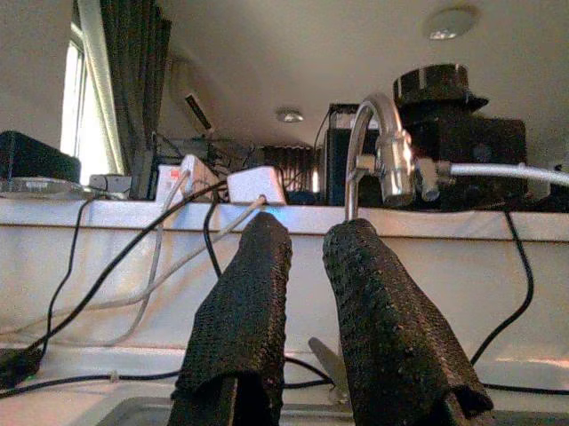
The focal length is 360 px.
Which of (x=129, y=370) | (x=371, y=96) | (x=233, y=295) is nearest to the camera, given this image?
(x=233, y=295)

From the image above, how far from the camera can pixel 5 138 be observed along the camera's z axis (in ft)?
1.789

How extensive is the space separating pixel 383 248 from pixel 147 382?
0.466 m

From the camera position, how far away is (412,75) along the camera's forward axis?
0.674 metres

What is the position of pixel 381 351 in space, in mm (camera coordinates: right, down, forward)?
(18, 26, 64)

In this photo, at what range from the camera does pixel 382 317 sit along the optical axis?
0.214ft

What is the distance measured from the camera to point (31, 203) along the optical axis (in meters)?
0.488

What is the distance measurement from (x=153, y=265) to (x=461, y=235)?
0.403 m

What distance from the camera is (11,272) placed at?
491mm

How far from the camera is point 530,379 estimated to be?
17.92 inches

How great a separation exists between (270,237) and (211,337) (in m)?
0.036

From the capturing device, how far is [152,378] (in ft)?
1.489

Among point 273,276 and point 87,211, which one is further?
point 87,211

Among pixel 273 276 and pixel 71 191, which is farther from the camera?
pixel 71 191

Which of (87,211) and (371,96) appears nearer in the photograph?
(371,96)

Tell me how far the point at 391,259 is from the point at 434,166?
19.4cm

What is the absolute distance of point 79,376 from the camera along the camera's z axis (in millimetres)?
441

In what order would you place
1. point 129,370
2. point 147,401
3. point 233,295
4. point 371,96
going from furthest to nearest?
point 129,370 > point 147,401 > point 371,96 > point 233,295

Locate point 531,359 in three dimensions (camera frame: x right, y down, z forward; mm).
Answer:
(332, 203, 468)

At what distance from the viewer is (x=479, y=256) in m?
0.483

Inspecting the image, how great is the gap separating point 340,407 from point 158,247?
292 mm

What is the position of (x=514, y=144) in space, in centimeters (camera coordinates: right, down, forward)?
(34.4, -9.5, 52.1)

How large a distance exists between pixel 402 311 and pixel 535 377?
0.537 meters
